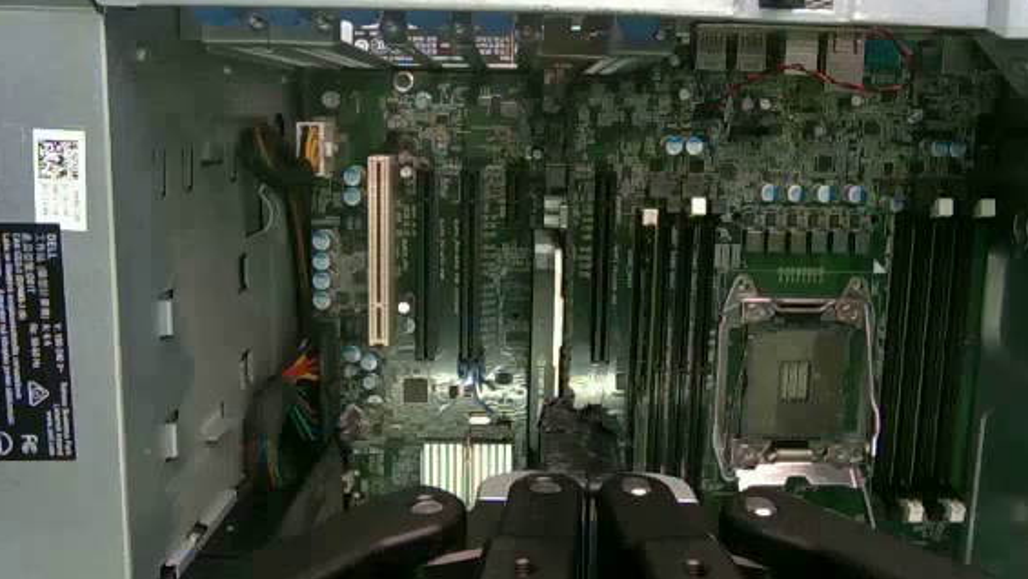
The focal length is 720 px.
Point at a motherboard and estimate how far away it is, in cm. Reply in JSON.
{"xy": [679, 253], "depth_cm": 21.9}
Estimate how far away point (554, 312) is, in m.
0.220
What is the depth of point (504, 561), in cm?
8.6
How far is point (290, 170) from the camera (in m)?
0.210
